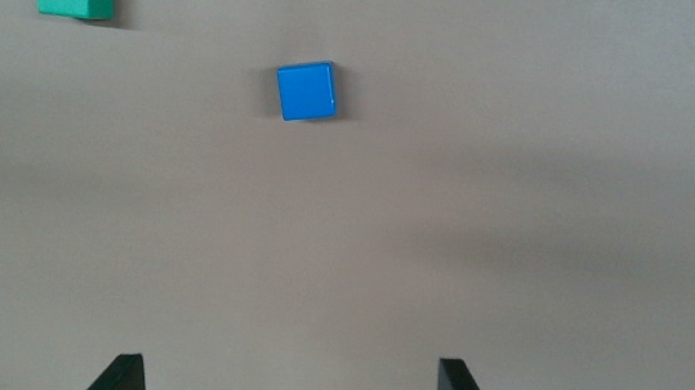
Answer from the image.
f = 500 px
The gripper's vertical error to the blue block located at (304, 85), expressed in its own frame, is 11.9 cm up.
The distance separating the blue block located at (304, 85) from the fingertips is 33.6 cm.
